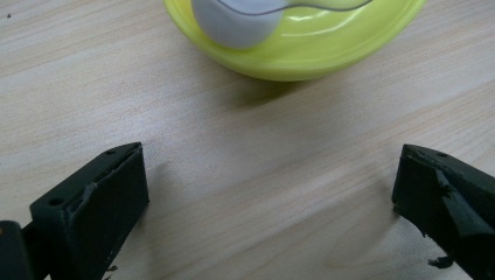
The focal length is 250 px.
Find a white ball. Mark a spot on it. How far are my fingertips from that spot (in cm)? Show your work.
Where the fingertips would meet: at (269, 156), depth ≈ 11.4 cm
White ball: at (237, 30), depth ≈ 6.2 cm
Ahead = object depth − fingertip depth = 6.2 − 11.4 = -5.2 cm
Right of the fingertips ≈ -1.2 cm
Down from the fingertips ≈ -3.4 cm
Distance = √(ahead² + right² + down²) = √((-5.2)² + (-1.2)² + (-3.4)²) = 6.3 cm
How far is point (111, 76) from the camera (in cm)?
11.2
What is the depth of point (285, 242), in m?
0.093
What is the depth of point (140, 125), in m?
0.106
